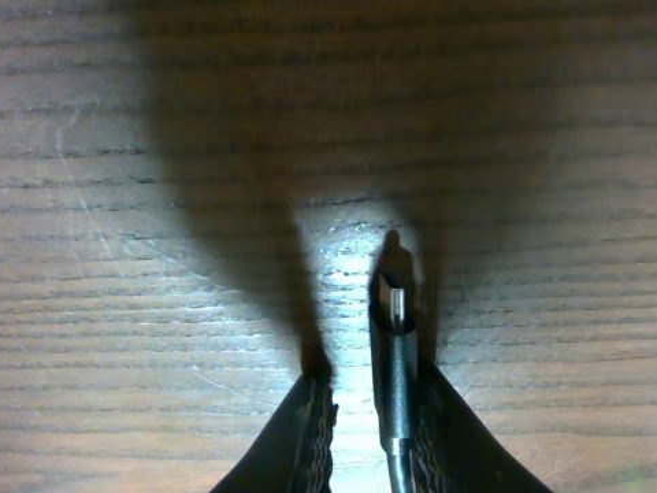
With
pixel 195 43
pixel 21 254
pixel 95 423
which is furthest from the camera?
pixel 95 423

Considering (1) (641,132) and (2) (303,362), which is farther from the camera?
(2) (303,362)

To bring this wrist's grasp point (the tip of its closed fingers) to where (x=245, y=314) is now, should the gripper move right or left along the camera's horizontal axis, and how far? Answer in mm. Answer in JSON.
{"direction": "left", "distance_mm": 20}

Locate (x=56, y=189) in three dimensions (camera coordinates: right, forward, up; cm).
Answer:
(-3.9, 6.7, 0.8)

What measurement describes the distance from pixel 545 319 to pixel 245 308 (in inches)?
2.15

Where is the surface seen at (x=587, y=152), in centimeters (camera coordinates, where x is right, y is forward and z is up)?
(3.6, 6.0, 1.3)

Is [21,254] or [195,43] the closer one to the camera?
[195,43]

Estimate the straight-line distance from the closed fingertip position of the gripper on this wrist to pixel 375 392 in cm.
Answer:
1.2

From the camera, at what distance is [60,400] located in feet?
0.321

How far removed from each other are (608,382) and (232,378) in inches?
3.11

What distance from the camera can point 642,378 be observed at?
8.9cm

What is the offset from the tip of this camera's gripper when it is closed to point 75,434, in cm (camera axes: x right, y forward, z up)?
(-6.4, 1.1, -0.9)

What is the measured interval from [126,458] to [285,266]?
0.246ft

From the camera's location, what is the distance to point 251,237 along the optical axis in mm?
70

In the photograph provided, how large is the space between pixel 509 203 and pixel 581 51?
0.022 m

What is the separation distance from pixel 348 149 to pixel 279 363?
0.156 ft

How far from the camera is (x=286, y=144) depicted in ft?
0.199

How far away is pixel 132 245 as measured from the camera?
7.2 centimetres

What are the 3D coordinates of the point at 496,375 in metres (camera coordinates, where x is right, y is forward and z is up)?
(0.035, 0.090, -0.027)

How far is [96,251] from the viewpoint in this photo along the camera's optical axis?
73 millimetres

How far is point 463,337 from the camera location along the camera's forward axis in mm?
83

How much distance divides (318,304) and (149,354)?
0.118 ft

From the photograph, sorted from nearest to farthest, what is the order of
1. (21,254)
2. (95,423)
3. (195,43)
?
(195,43) → (21,254) → (95,423)

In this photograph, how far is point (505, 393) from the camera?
0.306 ft

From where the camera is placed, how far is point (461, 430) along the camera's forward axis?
0.064 m

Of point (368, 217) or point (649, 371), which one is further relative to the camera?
point (649, 371)
